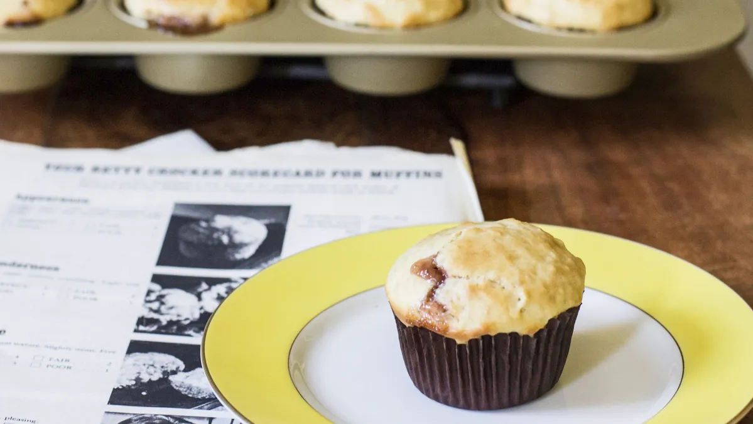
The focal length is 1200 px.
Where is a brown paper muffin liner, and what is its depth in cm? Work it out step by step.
Position in the image: (487, 364)
Endpoints: (407, 370), (566, 358)
Span in pixels = √((566 - 407)² + (370 - 358)²) = 159 px
True span ≈ 5.7 cm
Distance from the camera = focal length · true span / span in pixels = 1200 · 5.7 / 159 = 43.0 cm
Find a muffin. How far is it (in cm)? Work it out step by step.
Position in the image: (487, 313)
Endpoints: (409, 375), (564, 248)
Span in pixels = √((564 - 409)² + (375 - 248)²) = 200 px
True span ≈ 7.2 cm
Distance from the camera = focal length · true span / span in pixels = 1200 · 7.2 / 200 = 43.2 cm
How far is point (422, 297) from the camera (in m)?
0.430
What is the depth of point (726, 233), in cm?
54.2
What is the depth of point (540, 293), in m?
0.422
